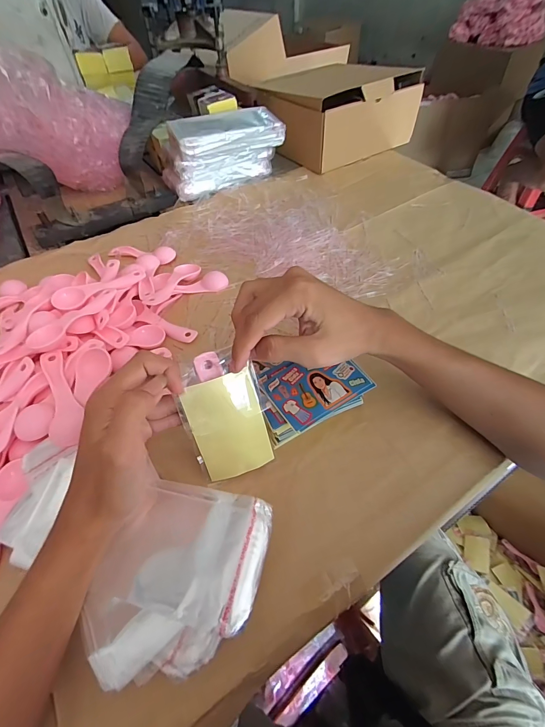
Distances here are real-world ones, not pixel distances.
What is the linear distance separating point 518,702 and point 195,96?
1.081m

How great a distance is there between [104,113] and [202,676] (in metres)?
0.764

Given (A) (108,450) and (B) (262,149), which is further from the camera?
(B) (262,149)

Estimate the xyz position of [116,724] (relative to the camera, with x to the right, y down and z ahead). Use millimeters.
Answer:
(-99, 229, 212)

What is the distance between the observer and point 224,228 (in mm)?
536

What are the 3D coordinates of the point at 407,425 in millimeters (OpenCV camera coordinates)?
(127, 59, 316)

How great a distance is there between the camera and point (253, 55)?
2.952 ft

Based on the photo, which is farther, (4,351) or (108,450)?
(4,351)

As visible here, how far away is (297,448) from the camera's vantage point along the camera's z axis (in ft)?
1.019

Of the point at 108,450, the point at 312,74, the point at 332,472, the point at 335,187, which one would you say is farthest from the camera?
the point at 312,74

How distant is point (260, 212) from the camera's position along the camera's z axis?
557 mm

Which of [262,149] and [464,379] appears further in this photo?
[262,149]

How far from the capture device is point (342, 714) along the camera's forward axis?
0.467 metres

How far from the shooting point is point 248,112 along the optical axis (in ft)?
1.966

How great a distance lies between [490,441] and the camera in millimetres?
306

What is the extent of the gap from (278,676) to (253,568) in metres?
0.889

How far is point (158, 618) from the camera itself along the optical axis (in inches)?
8.35

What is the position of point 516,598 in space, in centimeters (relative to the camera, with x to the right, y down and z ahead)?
(64.6, 62.3, 88.6)

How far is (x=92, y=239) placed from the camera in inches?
22.00

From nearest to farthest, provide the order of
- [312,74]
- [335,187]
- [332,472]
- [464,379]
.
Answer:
1. [464,379]
2. [332,472]
3. [335,187]
4. [312,74]

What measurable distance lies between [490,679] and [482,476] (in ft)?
1.072

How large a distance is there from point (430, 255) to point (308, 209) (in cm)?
21.1

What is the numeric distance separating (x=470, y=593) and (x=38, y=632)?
585 mm
